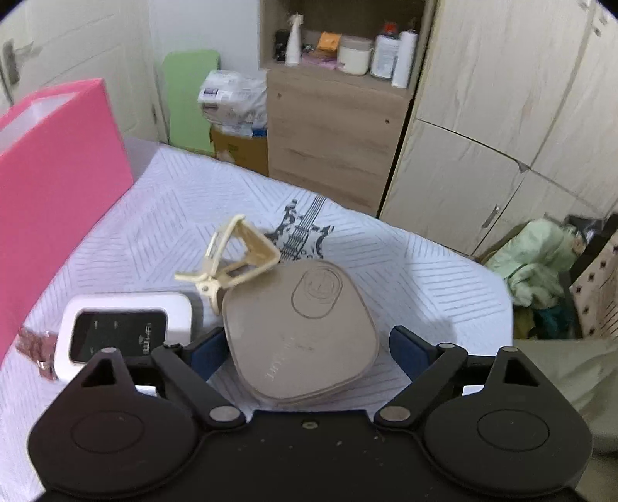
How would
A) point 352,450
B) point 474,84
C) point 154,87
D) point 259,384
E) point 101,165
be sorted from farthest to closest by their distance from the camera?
point 154,87
point 474,84
point 101,165
point 259,384
point 352,450

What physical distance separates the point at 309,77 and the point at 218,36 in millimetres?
745

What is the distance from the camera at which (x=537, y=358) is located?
28.8 centimetres

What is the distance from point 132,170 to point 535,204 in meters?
1.035

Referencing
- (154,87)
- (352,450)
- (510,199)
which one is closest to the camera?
(352,450)

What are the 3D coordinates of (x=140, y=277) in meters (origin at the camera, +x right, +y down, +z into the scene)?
(-0.118, 0.008, 0.181)

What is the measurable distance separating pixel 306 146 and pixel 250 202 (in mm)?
819

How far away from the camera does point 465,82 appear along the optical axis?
1.814ft

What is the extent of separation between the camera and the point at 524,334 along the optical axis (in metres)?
0.694

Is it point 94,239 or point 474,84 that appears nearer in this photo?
point 94,239

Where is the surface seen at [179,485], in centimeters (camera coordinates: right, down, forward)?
(-2.2, 3.8, 3.5)

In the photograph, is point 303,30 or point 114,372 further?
point 303,30

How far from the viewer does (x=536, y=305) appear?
2.159 feet

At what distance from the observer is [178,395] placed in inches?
2.70

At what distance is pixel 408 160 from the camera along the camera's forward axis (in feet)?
2.656

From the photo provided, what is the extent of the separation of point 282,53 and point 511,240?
0.965 metres

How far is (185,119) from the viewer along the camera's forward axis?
4.524 feet

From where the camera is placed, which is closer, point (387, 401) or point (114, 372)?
point (114, 372)

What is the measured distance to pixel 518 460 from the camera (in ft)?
0.113

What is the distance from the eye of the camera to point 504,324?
0.562ft

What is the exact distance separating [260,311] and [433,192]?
2.927 ft

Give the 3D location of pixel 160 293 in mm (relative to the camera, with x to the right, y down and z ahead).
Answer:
(-91, 16, 162)

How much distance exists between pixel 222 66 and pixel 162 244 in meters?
1.403
